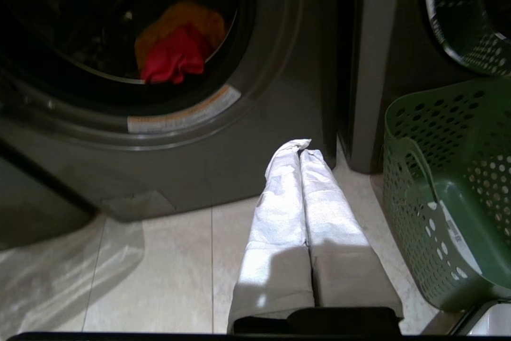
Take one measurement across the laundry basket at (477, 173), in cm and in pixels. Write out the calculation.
Actual size ≈ 40.3 cm
Endpoints: (477, 79), (477, 301)
Size in pixels = 301 - 79 = 222 px
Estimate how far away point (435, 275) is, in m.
0.54
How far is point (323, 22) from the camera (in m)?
0.50
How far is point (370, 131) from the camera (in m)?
0.71
